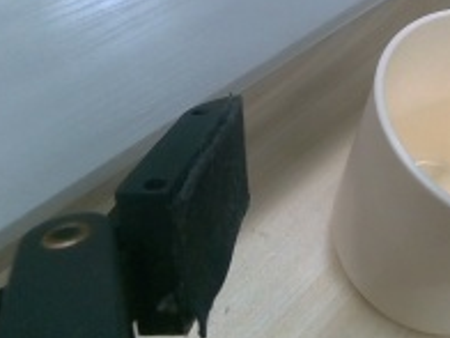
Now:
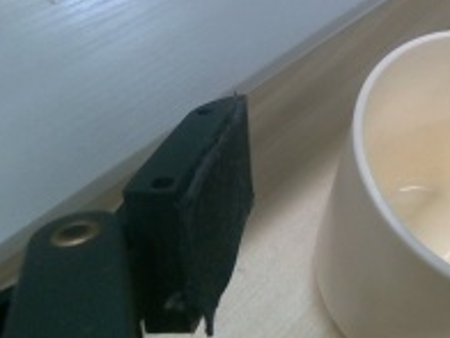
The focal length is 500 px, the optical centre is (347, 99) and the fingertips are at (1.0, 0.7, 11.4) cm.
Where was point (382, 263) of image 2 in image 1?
[403, 221]
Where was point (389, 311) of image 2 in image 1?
[405, 260]
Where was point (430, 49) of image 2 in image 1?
[442, 25]
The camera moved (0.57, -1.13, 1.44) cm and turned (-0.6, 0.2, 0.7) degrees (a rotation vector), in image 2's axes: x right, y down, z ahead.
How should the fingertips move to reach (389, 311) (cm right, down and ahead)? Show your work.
Match in image 1: (405, 260)
Lens distortion: small
Without the rotation = (405, 260) rotated by (0.6, -0.2, -0.7) degrees = (405, 253)
Disparity in y = 253 - 311 = -58 px
Pixels from centre = 253 - 99 = 154 px
Depth = (focal length * move down - pixels from centre * move ahead) / disparity = (500 * (-1.13) - 154 * 1.44) / (-58) = (-565 - 221.76) / (-58) = -786.76 / (-58) = 13.6 cm
Right of the camera = (x - centre x) * depth / focal length = (389 - 347) * 13.6 / 500 = 1.1 cm
Down from the camera = (y - centre y) * depth / focal length = (311 - 99) * 13.6 / 500 = 5.8 cm
Offset = (right, down, depth) - fingertips = (1.1, 5.8, 13.6) - (1.0, 0.7, 11.4) = (0.1, 5.1, 2.2) cm
If I closed now, would that point be between the fingertips? no
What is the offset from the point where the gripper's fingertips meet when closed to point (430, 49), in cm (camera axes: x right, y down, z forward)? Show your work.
Match in image 1: (442, 25)
Lens distortion: small
Without the rotation = (442, 25) rotated by (0.6, -0.2, -0.7) degrees = (439, 19)
Disparity in y = 19 - 49 = -30 px
Pixels from centre = 19 - 99 = -80 px
Depth = (focal length * move down - pixels from centre * move ahead) / disparity = (500 * (-1.13) - (-80) * 1.44) / (-30) = (-565 - (-115.2)) / (-30) = -449.8 / (-30) = 15.0 cm
Right of the camera = (x - centre x) * depth / focal length = (430 - 347) * 15.0 / 500 = 2.5 cm
Down from the camera = (y - centre y) * depth / focal length = (49 - 99) * 15.0 / 500 = -1.5 cm
Offset = (right, down, depth) - fingertips = (2.5, -1.5, 15.0) - (1.0, 0.7, 11.4) = (1.5, -2.2, 3.6) cm
If I closed now, would that point be between the fingertips? no
